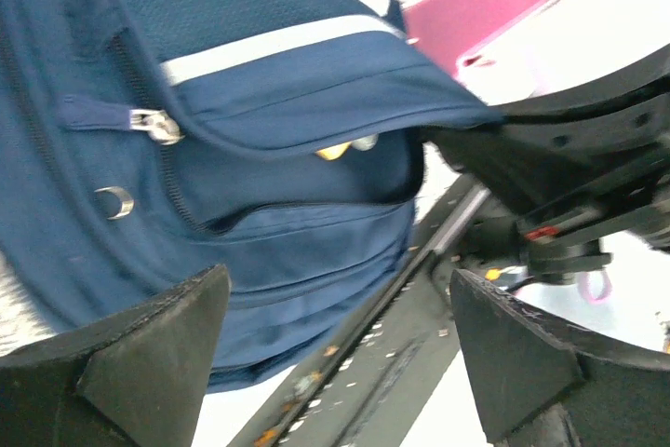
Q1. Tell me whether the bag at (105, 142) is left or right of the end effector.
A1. left

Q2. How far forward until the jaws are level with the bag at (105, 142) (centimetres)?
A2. Looks like 6.3 cm.

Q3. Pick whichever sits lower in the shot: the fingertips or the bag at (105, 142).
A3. The fingertips are lower in the shot.

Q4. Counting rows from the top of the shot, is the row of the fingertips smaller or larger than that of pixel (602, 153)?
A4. The row number is larger for the fingertips.

